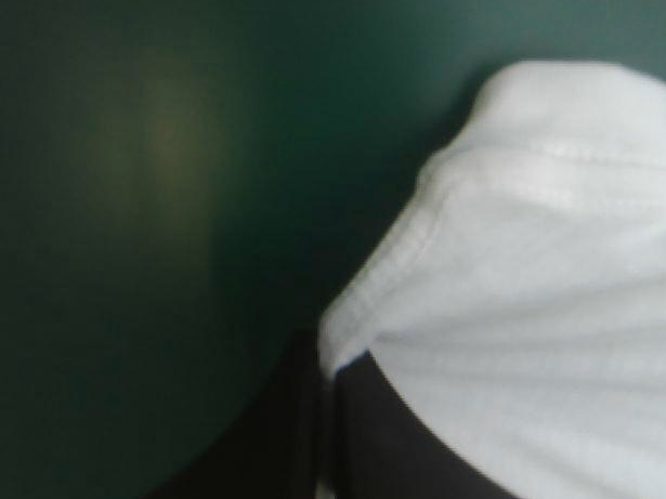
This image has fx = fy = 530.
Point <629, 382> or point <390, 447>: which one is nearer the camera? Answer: Point <390, 447>
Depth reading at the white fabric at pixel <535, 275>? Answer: About 4.6 inches
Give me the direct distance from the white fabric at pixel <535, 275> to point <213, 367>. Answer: About 3.3 inches
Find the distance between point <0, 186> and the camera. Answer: About 5.1 inches
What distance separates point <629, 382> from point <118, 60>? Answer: About 5.4 inches
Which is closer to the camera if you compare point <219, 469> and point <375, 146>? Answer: Point <219, 469>
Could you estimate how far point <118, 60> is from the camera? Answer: About 4.7 inches
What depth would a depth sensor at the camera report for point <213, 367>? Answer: About 5.6 inches
